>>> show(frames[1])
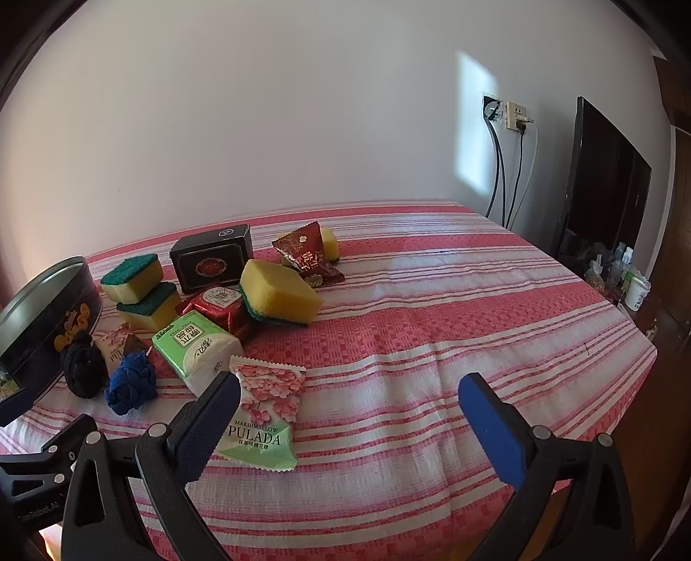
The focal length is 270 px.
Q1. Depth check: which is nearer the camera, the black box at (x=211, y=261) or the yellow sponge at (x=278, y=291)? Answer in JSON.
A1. {"answer": "yellow sponge"}

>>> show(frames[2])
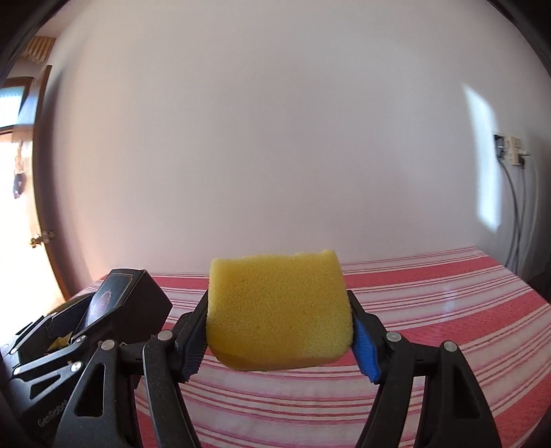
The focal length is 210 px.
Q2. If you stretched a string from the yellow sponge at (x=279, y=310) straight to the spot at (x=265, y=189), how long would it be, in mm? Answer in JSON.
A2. {"answer_mm": 366}

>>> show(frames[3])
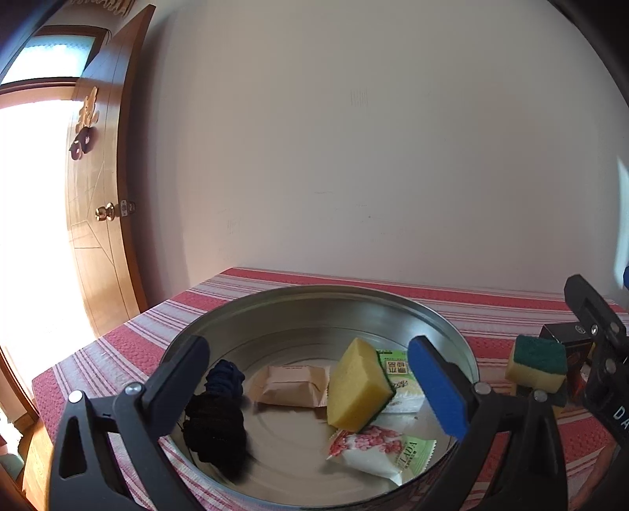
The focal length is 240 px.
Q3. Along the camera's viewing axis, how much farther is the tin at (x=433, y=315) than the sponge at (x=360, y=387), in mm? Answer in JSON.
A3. {"answer_mm": 80}

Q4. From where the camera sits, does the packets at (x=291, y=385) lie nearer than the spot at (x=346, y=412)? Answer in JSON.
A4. {"answer": false}

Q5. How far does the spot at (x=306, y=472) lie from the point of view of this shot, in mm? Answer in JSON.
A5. {"answer_mm": 128}

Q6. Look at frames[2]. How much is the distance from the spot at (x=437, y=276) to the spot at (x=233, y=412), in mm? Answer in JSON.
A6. {"answer_mm": 374}

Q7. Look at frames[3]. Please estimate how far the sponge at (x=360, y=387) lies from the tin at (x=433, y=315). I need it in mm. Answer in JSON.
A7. {"answer_mm": 127}

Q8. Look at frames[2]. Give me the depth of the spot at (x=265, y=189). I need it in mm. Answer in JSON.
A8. {"answer_mm": 422}

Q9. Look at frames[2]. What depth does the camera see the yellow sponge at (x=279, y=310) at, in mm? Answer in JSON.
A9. {"answer_mm": 82}

